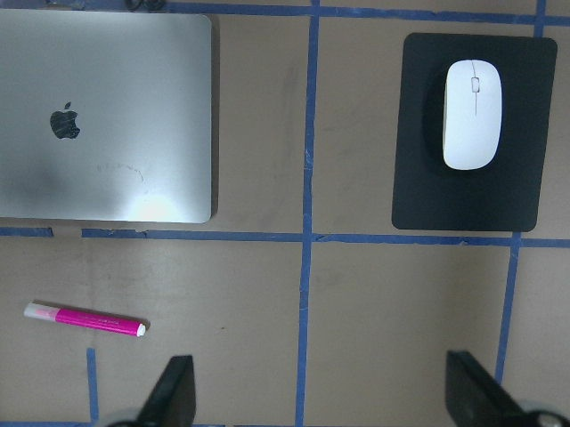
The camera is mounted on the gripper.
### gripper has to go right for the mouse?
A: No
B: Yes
B

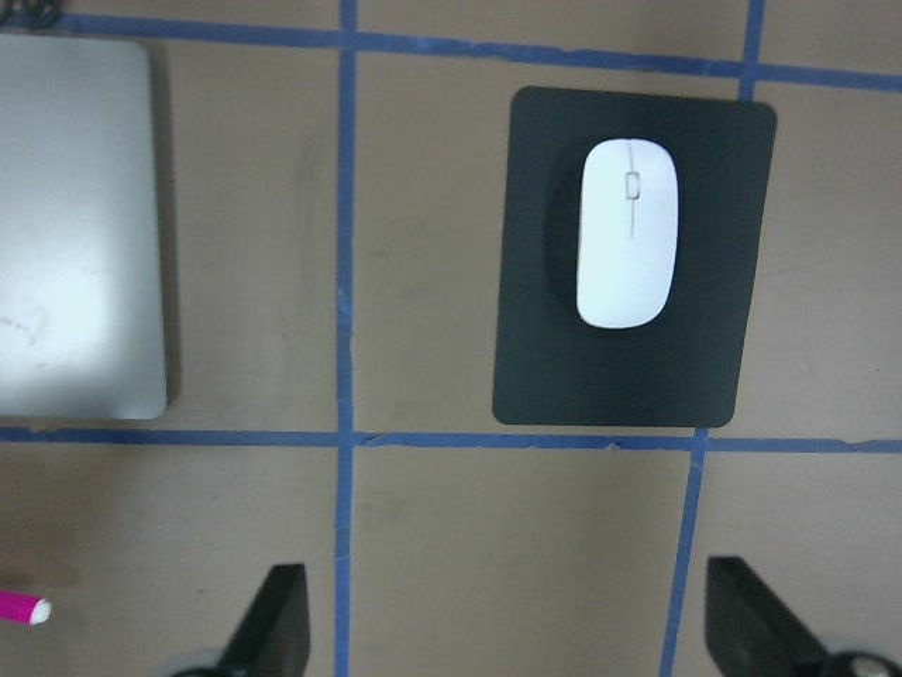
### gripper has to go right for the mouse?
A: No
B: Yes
B

